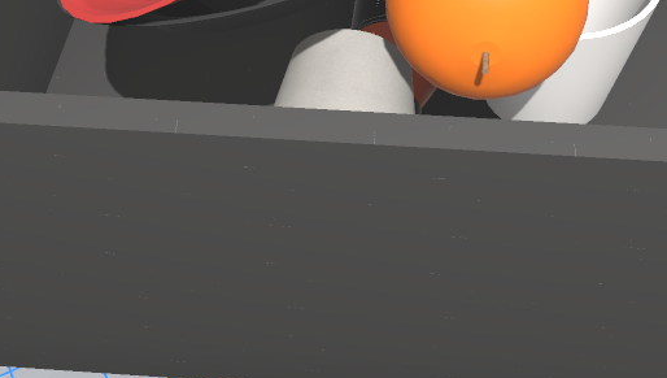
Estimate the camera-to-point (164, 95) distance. roughly 49.1 centimetres
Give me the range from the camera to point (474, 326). roughly 33.6 centimetres
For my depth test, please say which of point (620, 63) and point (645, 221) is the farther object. point (620, 63)
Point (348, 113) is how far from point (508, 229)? roughly 6.1 centimetres
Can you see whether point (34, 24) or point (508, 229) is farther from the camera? point (34, 24)
